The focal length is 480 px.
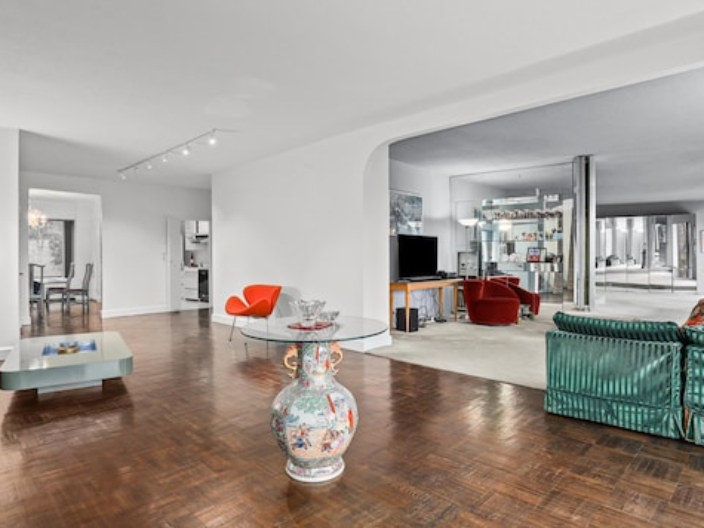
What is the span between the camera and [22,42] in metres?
3.39

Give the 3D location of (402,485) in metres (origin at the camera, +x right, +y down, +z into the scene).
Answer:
(0.27, 1.19, 2.60)

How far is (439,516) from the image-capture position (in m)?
2.30

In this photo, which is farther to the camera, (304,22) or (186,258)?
(186,258)

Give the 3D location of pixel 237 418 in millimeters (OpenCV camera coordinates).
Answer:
(-857, 1162, 3627)

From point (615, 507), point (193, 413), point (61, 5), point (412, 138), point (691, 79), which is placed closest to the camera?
point (615, 507)

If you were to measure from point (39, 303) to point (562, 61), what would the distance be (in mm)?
10273

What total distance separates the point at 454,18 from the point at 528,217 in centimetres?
712

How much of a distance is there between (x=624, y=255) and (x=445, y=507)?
15498 mm

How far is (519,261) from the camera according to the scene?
975 cm

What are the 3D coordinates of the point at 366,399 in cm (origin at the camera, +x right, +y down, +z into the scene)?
(13, 115, 409)

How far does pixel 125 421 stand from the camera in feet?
11.8

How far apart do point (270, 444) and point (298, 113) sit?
137 inches

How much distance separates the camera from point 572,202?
8971 millimetres

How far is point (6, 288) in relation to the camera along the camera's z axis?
5660 millimetres

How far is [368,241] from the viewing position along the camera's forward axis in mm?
6057

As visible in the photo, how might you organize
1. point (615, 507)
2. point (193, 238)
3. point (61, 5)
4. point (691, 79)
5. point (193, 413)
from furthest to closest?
point (193, 238) → point (691, 79) → point (193, 413) → point (61, 5) → point (615, 507)

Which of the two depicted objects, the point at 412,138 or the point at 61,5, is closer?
the point at 61,5

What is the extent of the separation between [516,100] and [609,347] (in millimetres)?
2347

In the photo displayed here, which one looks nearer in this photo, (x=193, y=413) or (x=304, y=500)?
(x=304, y=500)

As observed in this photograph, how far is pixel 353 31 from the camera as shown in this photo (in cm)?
328

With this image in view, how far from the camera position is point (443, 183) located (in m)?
10.1

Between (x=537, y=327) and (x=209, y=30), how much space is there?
6797 mm
